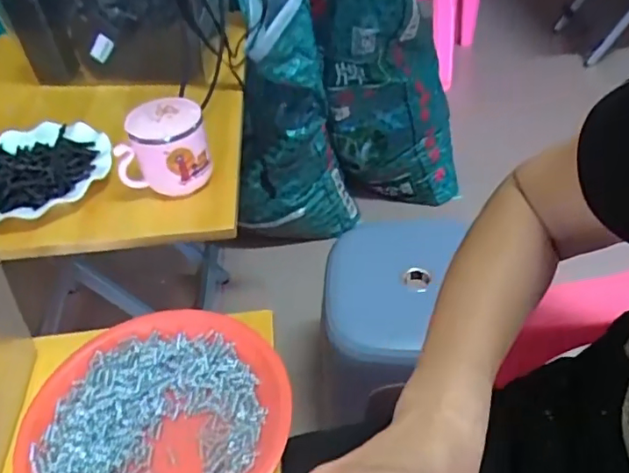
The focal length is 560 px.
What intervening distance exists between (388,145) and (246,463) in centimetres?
100.4

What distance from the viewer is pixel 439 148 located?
1329mm

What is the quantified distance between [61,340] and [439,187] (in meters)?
1.060

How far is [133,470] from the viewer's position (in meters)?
0.393

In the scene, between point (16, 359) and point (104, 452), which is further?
point (16, 359)

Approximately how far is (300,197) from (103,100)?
1.530ft

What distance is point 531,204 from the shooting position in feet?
1.291

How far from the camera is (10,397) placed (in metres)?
0.470

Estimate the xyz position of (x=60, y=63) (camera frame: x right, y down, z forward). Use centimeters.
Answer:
(-38.6, -26.2, 86.3)

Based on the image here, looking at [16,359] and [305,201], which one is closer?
[16,359]

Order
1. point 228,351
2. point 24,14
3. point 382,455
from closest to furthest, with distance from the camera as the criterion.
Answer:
point 382,455 → point 228,351 → point 24,14

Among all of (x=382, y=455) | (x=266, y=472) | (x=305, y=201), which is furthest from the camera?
(x=305, y=201)

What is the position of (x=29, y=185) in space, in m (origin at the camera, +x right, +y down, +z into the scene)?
(-0.314, -0.056, 0.620)

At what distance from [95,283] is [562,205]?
2.387 ft

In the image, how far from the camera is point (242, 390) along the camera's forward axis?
1.399 ft

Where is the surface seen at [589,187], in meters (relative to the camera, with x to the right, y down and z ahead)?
(0.181, -0.032, 0.372)

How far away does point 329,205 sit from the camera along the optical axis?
1.271 meters

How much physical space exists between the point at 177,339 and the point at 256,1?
643 mm

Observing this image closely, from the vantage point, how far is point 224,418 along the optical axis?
418 millimetres

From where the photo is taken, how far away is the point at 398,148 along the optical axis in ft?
4.274

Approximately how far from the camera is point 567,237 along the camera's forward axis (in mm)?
389

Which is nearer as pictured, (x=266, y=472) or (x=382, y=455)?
(x=382, y=455)

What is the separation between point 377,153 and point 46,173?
2.654ft
